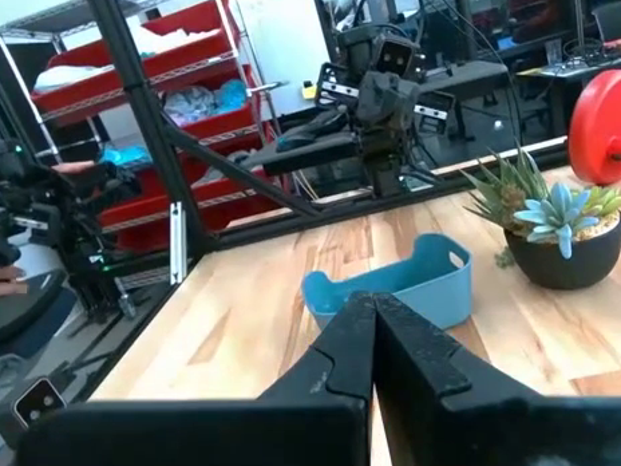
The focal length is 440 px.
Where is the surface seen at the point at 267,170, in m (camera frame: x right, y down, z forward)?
(-0.131, -0.191, 1.347)

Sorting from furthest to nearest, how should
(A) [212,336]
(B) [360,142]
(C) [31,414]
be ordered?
(B) [360,142] > (A) [212,336] > (C) [31,414]

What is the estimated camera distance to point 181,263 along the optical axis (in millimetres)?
749

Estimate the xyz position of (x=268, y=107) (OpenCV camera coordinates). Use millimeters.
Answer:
(-272, -821, 2881)

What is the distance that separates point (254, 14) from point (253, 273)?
2.83 metres

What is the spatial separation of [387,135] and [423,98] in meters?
0.15

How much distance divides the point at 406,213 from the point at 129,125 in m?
2.26

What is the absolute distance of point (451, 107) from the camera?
0.58 meters

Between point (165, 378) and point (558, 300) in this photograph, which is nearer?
point (558, 300)

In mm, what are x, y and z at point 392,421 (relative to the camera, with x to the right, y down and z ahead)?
(16, 36, 83)

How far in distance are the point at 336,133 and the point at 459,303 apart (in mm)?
1082

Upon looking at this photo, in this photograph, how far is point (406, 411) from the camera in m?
0.07

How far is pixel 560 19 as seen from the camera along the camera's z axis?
335.4cm

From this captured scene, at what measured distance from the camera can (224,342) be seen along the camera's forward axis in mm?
495

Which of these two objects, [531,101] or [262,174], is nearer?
[262,174]

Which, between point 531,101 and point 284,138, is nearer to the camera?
point 284,138

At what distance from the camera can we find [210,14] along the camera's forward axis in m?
2.54

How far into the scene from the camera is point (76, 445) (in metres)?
0.04

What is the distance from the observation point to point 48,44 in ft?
8.59

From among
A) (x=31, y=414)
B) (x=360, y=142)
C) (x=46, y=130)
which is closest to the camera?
(x=31, y=414)

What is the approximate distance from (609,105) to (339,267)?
405 mm

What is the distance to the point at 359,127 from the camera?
2.330 feet

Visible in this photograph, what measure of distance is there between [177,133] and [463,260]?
1.800 ft
